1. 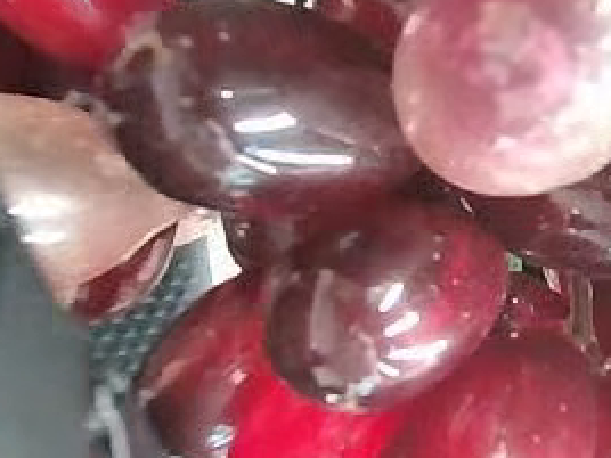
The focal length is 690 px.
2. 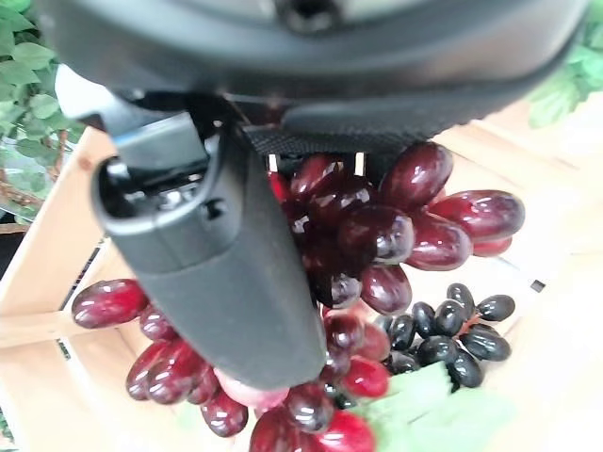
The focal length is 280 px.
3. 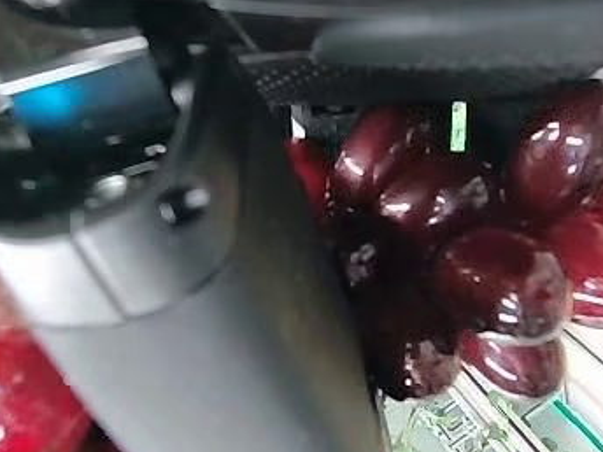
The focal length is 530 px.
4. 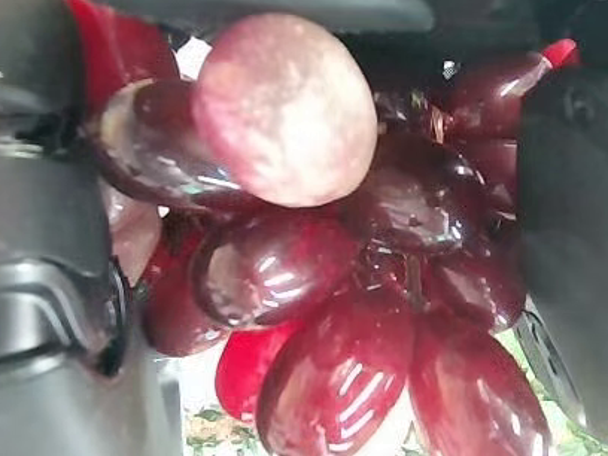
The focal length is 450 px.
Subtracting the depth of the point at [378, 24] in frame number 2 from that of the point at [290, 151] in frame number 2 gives 0.045 metres.
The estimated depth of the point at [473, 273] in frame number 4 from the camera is 0.076 metres.
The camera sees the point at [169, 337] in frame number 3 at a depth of 0.055 metres.
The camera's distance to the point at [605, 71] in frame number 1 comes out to 0.055 metres.
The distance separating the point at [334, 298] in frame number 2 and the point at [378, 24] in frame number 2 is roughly 0.070 metres.
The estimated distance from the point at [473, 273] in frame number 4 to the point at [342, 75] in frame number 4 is 0.041 metres.
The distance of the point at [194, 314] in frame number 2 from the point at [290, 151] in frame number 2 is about 0.051 metres.
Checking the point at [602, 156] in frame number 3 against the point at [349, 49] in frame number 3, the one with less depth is the point at [349, 49] in frame number 3.
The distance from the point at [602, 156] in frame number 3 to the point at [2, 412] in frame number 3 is 0.106 metres.
